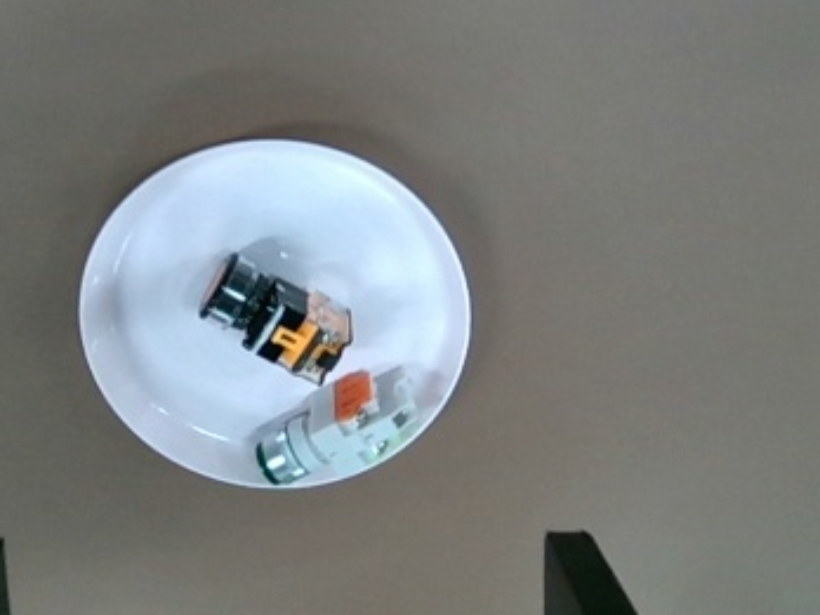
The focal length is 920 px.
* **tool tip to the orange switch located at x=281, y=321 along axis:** 248 mm
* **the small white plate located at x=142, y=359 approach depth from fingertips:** 288 mm
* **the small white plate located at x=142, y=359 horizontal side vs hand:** Left
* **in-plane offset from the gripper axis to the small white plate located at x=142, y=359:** Left: 82 mm and down: 43 mm
